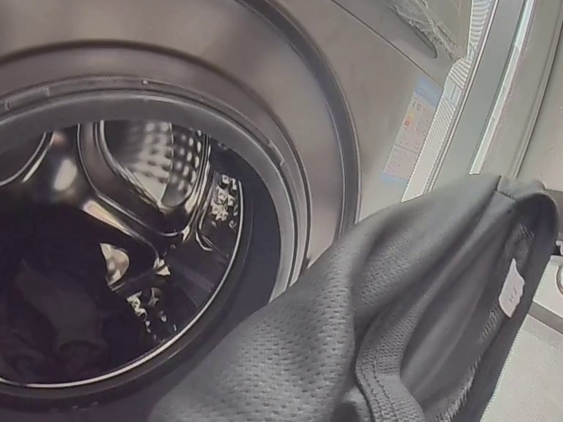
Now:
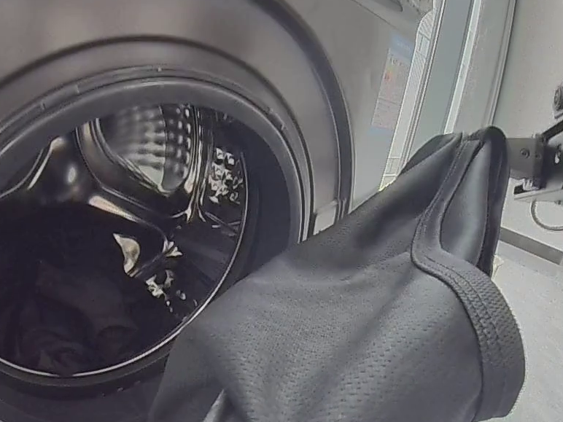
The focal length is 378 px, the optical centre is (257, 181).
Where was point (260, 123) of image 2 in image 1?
[257, 155]
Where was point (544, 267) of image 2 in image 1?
[547, 334]
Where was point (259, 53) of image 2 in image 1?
[266, 79]
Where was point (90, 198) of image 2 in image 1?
[84, 204]
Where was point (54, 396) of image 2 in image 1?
[2, 402]
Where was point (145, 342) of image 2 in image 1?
[113, 361]
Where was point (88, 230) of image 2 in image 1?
[75, 237]
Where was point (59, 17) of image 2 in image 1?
[42, 10]
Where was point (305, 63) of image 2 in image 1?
[317, 96]
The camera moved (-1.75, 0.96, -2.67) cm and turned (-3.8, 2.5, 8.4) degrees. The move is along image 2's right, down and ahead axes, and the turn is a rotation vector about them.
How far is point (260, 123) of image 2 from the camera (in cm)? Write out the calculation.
Match in image 1: (257, 155)
Lens distortion: small
Without the rotation = (257, 155) rotated by (3.8, -2.5, -8.4) degrees = (235, 131)
Disparity in x = 235 − 260 = -25 px
Pixels from centre = 235 − 257 = -22 px
Depth = (focal length × move right − pixels from centre × move ahead) / disparity = (378 × (-1.75) − (-22) × (-2.67)) / (-25) = (-661.5 − 58.74) / (-25) = -720.24 / (-25) = 28.8 cm
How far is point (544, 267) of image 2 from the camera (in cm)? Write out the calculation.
Match in image 1: (547, 334)
Lens distortion: too large to triangulate
Estimated depth ≈ 182.1 cm
